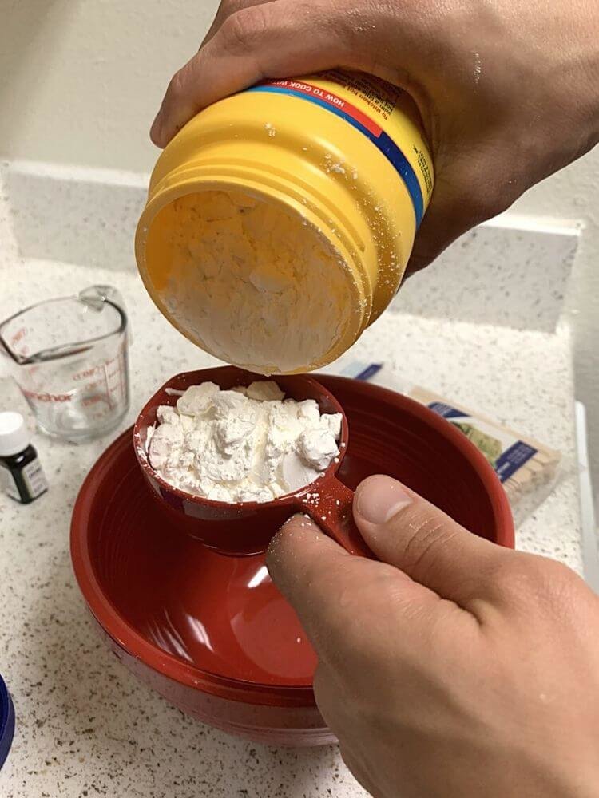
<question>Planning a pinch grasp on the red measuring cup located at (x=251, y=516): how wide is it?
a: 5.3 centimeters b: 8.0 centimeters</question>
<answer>b</answer>
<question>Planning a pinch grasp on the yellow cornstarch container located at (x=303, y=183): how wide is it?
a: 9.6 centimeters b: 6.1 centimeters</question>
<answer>a</answer>
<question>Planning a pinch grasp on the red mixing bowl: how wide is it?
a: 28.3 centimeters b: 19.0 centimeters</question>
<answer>b</answer>
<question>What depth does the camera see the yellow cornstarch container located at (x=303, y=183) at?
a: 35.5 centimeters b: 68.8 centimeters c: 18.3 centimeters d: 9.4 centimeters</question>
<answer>a</answer>
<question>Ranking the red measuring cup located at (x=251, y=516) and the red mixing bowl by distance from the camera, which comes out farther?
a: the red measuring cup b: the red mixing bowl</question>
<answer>b</answer>
